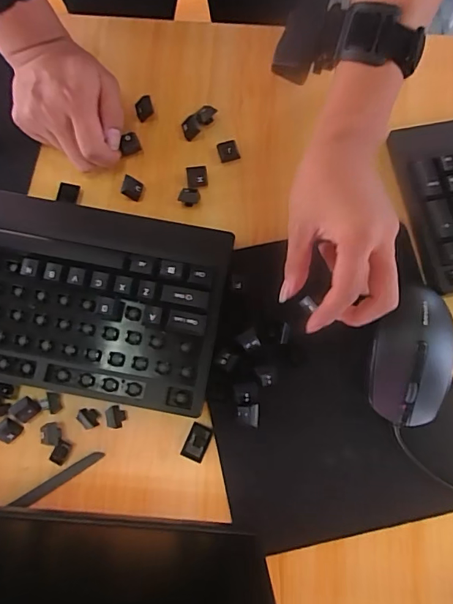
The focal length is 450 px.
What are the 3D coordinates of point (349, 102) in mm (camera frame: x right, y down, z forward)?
(87, -142, 319)

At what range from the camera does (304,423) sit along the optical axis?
363mm

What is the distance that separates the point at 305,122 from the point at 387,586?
38.7 cm

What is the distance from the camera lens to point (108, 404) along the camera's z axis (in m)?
0.360

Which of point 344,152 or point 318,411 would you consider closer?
point 344,152

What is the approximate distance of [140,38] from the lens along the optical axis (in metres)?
0.428

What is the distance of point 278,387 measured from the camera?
1.189 feet

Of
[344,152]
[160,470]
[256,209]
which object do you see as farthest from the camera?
[256,209]

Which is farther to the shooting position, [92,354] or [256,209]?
[256,209]

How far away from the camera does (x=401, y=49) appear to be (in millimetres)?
299

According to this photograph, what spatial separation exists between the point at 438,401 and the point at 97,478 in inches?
10.56

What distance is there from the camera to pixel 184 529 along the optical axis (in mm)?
345

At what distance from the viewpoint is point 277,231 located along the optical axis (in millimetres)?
398

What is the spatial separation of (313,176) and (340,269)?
0.241ft

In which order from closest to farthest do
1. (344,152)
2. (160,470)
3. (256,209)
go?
1. (344,152)
2. (160,470)
3. (256,209)

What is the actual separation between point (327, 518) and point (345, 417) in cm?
7.8

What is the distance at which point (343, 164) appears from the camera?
319mm

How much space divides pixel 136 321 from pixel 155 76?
236 millimetres

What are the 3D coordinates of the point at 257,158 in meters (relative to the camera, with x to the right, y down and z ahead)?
(0.028, -0.131, 0.410)

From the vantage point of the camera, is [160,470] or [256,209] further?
[256,209]

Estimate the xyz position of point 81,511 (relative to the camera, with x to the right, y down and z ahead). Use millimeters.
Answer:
(-111, 160, 345)

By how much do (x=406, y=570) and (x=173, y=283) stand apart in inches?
11.03

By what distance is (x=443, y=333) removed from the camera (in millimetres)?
347
